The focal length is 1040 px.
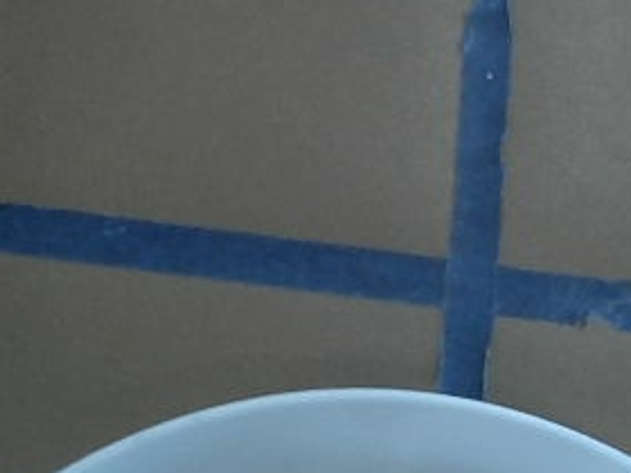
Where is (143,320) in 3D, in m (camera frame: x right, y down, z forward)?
(-0.032, 0.016, 0.193)

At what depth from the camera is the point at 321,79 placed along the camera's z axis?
209 mm

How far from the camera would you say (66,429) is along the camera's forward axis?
0.611ft

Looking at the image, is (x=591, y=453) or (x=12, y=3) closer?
(x=591, y=453)

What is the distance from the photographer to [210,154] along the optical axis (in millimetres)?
203

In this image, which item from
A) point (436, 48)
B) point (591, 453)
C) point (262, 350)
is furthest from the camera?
point (436, 48)

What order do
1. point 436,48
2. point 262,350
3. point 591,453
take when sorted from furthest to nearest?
point 436,48 > point 262,350 > point 591,453

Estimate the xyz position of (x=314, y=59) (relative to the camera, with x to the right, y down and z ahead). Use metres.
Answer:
(0.000, -0.035, 0.211)

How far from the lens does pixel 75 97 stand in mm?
205

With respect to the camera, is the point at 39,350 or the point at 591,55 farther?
the point at 591,55

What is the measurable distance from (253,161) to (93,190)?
3.1cm

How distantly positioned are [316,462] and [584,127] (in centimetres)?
8.8

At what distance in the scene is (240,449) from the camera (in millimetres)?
172

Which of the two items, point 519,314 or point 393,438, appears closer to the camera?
point 393,438

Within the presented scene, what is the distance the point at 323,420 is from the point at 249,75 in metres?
0.073

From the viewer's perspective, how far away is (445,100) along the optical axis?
21.0 centimetres

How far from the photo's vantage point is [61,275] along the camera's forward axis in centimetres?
19.4

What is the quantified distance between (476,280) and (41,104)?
9.0cm

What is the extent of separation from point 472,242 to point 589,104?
38mm

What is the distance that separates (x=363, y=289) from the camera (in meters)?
0.197

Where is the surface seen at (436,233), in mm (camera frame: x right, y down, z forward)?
(23, -1, 201)

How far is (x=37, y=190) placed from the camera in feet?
0.653

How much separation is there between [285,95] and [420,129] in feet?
0.090
